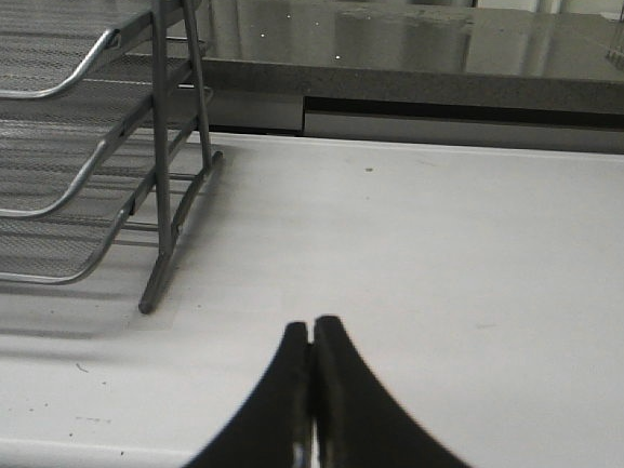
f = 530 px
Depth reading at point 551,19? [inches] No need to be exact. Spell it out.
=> Forty inches.
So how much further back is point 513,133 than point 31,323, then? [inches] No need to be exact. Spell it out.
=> Twelve inches.
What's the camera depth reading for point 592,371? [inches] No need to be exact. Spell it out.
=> Fourteen inches.
